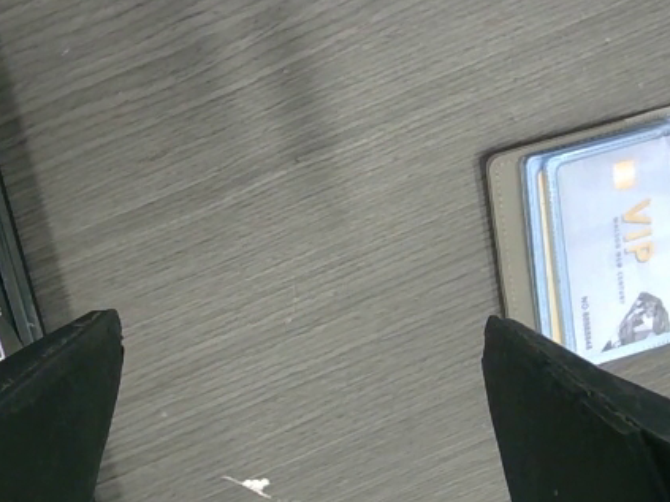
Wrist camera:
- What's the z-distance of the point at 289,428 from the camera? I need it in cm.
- about 29.1cm
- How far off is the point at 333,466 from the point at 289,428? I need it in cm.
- about 2.9cm
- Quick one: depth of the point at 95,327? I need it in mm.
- about 131mm
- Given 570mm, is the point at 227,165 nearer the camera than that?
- yes
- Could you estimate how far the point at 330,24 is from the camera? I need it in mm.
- about 240mm
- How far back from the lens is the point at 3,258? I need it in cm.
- about 22.6cm
